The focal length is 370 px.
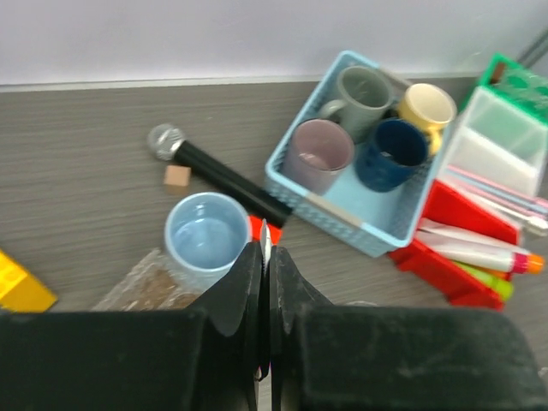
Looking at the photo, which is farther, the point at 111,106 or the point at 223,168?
the point at 111,106

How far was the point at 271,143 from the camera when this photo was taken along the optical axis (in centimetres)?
60.4

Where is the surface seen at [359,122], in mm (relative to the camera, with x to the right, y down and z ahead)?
(133, -129, 579)

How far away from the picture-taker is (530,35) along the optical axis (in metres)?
0.758

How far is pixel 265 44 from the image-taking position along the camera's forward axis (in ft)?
2.031

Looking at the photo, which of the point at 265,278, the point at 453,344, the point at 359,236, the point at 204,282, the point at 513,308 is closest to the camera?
the point at 453,344

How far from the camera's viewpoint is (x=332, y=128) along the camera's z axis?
1.733 feet

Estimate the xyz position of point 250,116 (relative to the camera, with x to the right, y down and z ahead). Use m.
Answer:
(-0.040, -0.148, 0.620)

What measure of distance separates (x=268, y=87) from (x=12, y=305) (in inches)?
19.52

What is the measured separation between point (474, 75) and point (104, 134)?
764mm

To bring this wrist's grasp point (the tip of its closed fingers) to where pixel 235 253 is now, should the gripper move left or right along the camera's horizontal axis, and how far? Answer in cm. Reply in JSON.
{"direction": "left", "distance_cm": 4.5}

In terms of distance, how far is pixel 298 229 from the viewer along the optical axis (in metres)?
0.543

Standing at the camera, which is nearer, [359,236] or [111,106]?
[359,236]

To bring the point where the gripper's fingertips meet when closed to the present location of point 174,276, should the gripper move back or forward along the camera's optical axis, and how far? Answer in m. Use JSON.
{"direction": "forward", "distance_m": 0.224}

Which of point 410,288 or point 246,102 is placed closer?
point 410,288

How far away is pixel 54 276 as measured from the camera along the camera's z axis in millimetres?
445

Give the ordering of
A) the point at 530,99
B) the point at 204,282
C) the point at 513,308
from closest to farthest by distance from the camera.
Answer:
1. the point at 204,282
2. the point at 513,308
3. the point at 530,99

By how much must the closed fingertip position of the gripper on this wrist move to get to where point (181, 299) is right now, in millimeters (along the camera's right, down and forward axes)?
(-87, 74, 216)

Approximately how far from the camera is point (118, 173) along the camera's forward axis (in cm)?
52.4

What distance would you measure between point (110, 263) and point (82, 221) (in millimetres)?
71

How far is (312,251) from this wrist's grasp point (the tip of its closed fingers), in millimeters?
390

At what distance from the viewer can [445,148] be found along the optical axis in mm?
574

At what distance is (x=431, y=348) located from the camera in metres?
0.032

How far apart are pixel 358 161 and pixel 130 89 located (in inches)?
15.14

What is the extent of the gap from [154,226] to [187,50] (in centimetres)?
29.2

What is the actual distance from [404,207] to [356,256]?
0.336 feet

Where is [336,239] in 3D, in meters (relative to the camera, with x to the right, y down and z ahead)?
(0.091, 0.050, 0.549)
